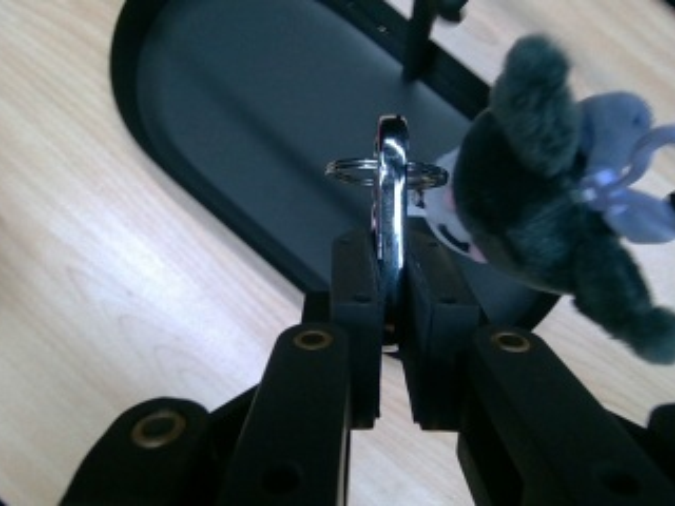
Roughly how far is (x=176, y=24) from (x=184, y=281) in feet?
0.532

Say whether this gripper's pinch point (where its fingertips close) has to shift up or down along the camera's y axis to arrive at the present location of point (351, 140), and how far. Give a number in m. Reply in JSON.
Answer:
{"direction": "up", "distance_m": 0.076}

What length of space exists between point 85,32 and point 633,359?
1.302 feet

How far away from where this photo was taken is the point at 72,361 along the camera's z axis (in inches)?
11.48

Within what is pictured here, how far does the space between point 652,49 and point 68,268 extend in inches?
15.24

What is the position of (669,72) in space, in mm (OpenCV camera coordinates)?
(202, -110, 272)

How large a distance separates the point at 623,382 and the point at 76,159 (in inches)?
14.35

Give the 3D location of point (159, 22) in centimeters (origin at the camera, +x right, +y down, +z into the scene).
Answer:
(-11.2, -14.5, 28.8)

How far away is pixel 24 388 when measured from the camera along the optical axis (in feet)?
0.963

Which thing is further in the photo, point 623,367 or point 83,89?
point 83,89

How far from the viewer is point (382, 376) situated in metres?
0.278

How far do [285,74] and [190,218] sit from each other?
0.351ft

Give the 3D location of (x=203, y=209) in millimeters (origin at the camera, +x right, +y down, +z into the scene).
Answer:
(-83, -27, 288)

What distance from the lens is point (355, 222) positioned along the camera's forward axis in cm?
28.0

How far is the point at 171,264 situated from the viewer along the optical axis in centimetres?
28.8

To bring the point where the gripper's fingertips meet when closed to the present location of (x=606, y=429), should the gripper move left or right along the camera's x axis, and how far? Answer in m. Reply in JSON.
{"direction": "right", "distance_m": 0.020}

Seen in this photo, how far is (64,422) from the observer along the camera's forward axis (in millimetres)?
291

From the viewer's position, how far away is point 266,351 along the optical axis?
0.930 ft

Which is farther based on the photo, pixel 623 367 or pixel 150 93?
pixel 150 93

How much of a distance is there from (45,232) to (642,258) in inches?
14.58

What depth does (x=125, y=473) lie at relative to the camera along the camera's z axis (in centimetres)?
5.1

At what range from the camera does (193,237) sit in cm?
28.8

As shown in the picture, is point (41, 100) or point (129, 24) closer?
point (129, 24)

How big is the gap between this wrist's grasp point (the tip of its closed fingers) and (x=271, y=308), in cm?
18.1

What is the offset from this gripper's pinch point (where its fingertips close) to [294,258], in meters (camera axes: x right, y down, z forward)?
(-0.038, -0.003, 0.170)
